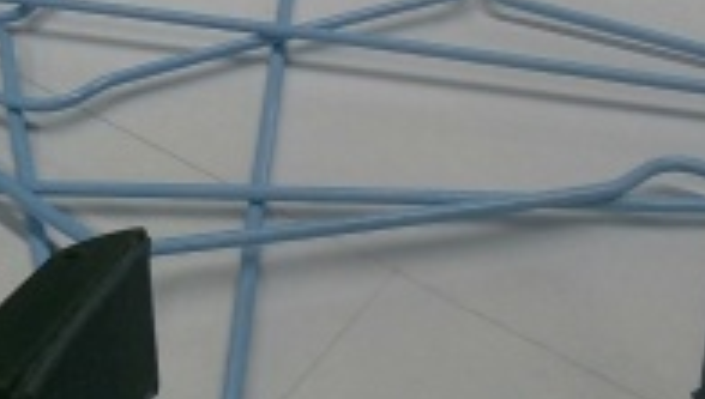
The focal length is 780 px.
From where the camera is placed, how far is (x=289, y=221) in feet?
0.710

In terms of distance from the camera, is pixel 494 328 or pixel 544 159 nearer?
pixel 494 328

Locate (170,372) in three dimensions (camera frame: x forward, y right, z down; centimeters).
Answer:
(18.3, -4.3, 4.1)

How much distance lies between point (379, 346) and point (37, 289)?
11.5 cm

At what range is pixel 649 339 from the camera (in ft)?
0.600

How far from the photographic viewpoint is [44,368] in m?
0.067

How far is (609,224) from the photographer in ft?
0.686

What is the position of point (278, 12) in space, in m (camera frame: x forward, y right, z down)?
(0.289, -0.027, -0.068)

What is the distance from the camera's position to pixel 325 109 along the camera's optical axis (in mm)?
249

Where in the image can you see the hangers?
[285, 44]

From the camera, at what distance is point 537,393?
0.572ft

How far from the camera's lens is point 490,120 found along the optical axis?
0.241 meters

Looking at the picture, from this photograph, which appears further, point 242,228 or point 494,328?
point 242,228

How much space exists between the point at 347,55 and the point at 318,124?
3.6cm

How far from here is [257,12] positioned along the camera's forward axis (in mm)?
290

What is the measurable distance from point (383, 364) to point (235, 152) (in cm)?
8.7

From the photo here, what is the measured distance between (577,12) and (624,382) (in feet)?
0.486

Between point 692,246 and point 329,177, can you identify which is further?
point 329,177
